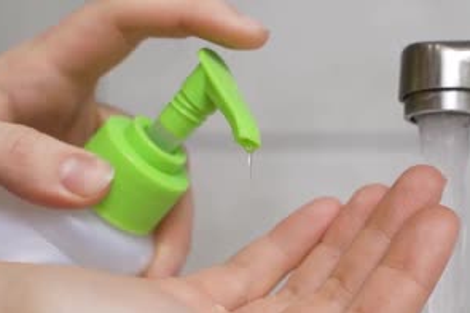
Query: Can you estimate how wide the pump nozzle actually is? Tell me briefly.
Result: Around 33 millimetres across.
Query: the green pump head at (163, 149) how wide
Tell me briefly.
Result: That'd be about 30 millimetres.
